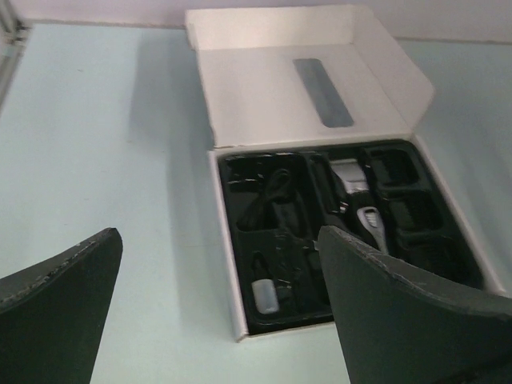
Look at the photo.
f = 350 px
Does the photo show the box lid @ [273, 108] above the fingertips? yes
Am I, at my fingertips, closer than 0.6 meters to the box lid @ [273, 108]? yes
